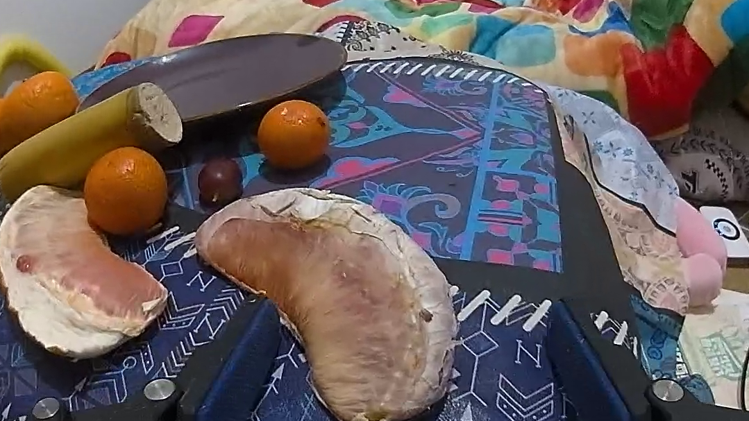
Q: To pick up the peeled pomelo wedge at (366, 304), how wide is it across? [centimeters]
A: 4.1 cm
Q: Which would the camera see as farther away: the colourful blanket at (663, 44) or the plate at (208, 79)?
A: the colourful blanket
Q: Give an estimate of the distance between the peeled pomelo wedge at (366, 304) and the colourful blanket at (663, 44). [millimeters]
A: 604 mm
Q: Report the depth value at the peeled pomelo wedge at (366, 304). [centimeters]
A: 10.7 cm
